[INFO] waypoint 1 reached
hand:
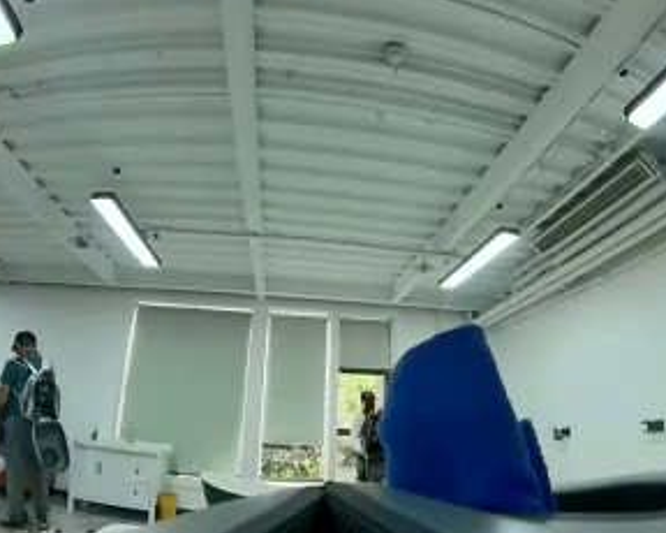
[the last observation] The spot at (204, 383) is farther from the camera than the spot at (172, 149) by 1.61 m.
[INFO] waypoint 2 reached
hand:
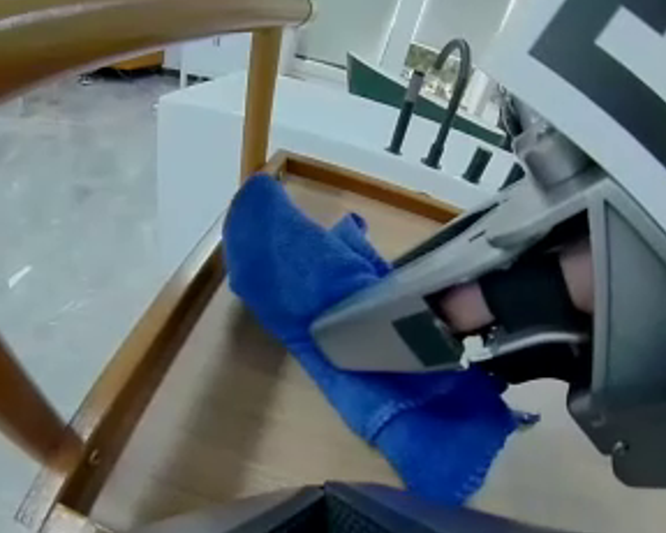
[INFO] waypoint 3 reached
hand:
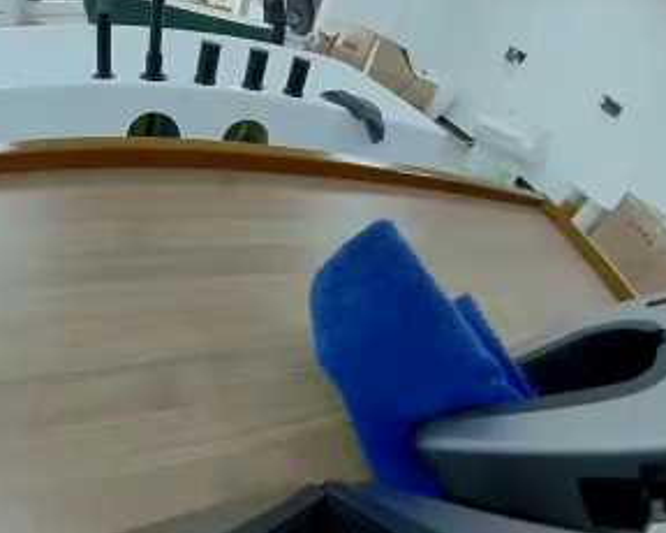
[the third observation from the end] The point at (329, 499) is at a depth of 0.09 m.
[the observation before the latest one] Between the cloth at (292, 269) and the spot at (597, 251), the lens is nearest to the spot at (597, 251).
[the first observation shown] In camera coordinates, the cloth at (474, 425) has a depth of 0.11 m.
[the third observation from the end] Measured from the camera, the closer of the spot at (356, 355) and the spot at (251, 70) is the spot at (251, 70).
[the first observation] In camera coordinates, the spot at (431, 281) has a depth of 4.11 m.
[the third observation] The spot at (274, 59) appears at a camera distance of 1.04 m.
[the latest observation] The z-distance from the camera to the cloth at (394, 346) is 0.11 m.
